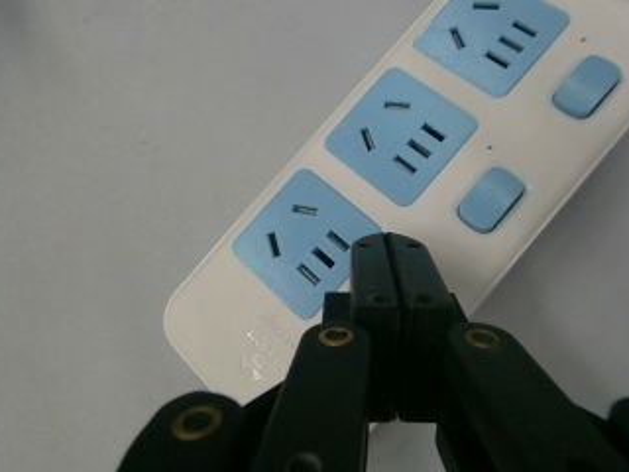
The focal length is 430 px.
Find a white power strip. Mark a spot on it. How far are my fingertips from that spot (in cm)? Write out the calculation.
Where the fingertips would meet: at (374, 268), depth ~ 11.2 cm
White power strip: at (417, 166), depth ~ 12.1 cm
Ahead = object depth - fingertip depth = 12.1 - 11.2 = 0.9 cm
Right of the fingertips ~ 1.3 cm
Down from the fingertips ~ -2.8 cm
Total distance = sqrt(ahead**2 + right**2 + down**2) = sqrt(0.9**2 + 1.3**2 + (-2.8)**2) = 3.2 cm
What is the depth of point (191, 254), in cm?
16.5
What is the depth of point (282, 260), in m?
0.123
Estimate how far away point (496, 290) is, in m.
0.137
